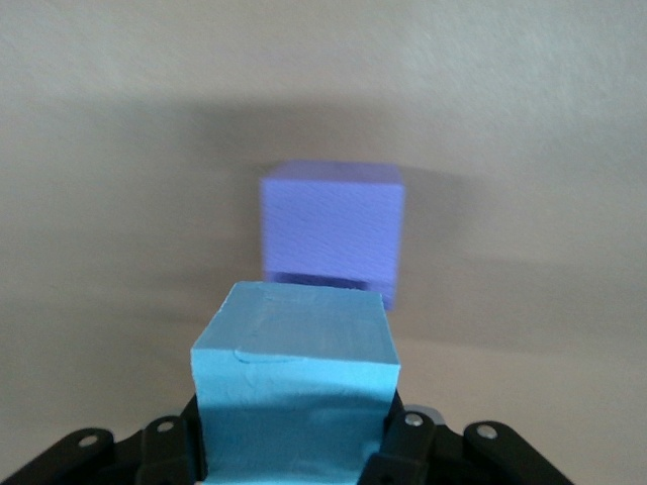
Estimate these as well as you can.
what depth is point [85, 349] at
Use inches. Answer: The camera is 11.6 in from point [85, 349].
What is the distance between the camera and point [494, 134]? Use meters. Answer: 0.207 m from the camera.
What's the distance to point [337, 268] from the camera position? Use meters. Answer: The depth is 0.174 m.
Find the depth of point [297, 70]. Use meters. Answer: 0.207 m from the camera.
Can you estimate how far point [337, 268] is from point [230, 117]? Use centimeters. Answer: roughly 11.1 cm
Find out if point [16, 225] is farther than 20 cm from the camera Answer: Yep.
